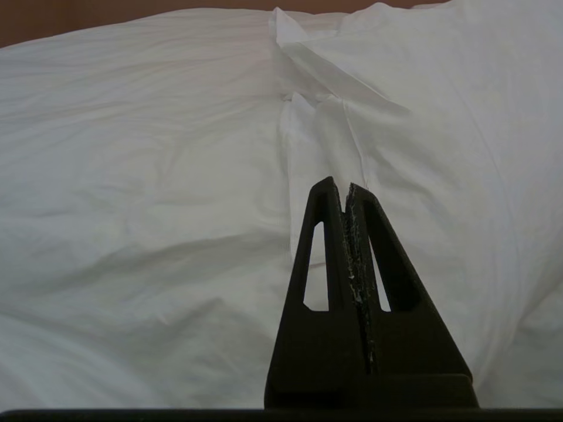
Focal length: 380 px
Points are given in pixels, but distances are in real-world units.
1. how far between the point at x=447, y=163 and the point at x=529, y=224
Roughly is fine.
82 millimetres
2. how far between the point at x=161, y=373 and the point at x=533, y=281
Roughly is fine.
334 millimetres
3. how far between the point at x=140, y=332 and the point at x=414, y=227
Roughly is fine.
268 millimetres
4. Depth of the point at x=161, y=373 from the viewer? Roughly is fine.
358 millimetres
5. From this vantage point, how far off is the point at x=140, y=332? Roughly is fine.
367 millimetres
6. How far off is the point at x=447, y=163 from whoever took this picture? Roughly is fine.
292 millimetres
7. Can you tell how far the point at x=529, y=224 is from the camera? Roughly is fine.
286 millimetres
